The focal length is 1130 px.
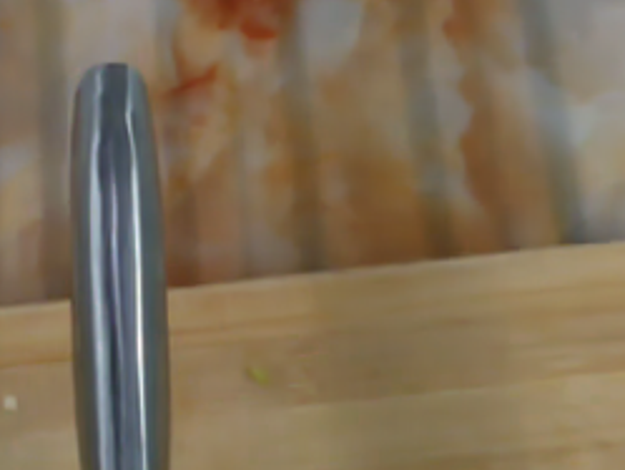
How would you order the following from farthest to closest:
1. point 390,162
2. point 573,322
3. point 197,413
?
point 390,162 > point 573,322 > point 197,413

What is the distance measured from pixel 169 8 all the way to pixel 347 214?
94mm

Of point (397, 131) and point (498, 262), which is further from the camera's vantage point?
point (397, 131)

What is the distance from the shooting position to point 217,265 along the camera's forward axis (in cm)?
35.7

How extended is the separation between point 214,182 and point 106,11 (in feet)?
0.236

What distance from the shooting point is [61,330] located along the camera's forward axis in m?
0.328

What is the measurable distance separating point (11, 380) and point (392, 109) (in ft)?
0.498

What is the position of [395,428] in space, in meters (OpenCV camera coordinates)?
(0.023, 0.055, 0.331)

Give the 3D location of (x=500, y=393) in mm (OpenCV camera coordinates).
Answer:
(53, 45, 338)

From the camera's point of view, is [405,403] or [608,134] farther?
[608,134]

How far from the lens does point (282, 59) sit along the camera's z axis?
381 millimetres

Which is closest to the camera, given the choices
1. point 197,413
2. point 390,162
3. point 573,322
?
point 197,413

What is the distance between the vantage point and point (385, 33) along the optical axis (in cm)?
38.8

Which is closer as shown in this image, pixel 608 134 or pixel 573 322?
pixel 573 322

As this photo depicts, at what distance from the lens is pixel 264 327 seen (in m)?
0.336

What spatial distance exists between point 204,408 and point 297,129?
0.100 m

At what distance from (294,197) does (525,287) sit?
0.247ft

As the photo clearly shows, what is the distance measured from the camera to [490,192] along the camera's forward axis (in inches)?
14.73

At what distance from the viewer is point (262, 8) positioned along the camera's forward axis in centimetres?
38.6

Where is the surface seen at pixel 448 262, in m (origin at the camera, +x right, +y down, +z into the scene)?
(0.040, 0.008, 0.349)

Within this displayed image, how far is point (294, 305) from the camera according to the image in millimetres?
340

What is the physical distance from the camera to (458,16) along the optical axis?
15.44 inches

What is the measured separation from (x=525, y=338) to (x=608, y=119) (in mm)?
86
